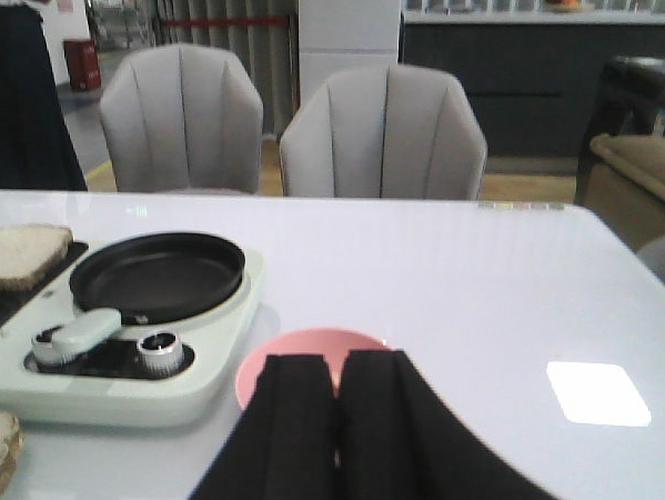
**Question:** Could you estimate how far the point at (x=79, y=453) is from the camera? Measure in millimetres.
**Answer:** 423

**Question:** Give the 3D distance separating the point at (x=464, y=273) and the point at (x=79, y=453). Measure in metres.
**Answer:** 0.467

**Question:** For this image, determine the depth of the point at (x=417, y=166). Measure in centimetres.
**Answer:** 132.5

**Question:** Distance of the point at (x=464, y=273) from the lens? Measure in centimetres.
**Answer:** 69.1

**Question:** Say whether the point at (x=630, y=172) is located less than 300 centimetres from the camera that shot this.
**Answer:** yes

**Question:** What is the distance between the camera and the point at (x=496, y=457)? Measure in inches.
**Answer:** 3.1

